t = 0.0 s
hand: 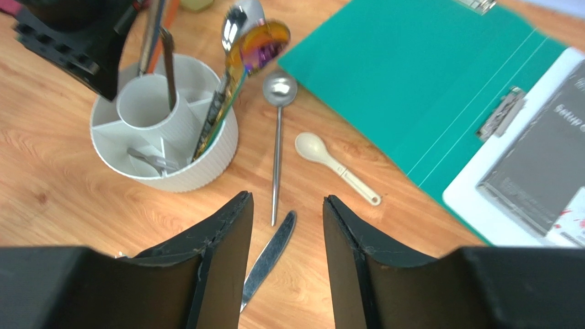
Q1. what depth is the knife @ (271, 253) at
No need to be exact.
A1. That's 36 cm.

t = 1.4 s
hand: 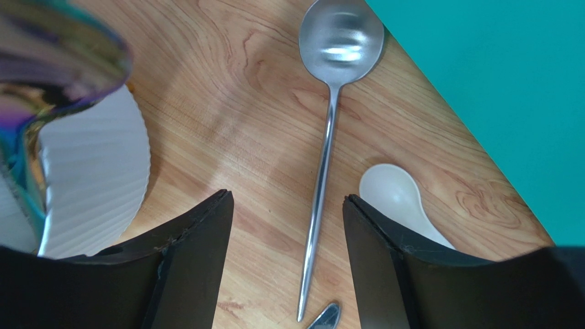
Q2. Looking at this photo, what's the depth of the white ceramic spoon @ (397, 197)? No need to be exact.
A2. About 18 cm.

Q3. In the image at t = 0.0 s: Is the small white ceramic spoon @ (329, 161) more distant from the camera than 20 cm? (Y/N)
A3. Y

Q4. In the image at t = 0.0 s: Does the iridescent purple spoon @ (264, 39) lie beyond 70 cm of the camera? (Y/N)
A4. N

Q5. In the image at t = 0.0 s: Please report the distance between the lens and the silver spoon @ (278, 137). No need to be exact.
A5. 40 cm.

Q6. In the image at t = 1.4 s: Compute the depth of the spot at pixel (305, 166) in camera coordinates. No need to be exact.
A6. It's roughly 20 cm from the lens.

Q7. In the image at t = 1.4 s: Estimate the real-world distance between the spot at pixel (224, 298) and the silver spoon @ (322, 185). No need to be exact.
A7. About 11 cm, straight-line.

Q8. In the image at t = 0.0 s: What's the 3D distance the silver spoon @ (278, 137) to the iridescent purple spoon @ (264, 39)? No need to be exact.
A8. It's about 15 cm.

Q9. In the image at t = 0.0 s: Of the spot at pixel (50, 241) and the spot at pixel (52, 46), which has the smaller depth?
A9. The closer one is the spot at pixel (52, 46).

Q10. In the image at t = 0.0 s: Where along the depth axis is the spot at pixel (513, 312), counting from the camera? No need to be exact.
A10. About 3 cm from the camera.

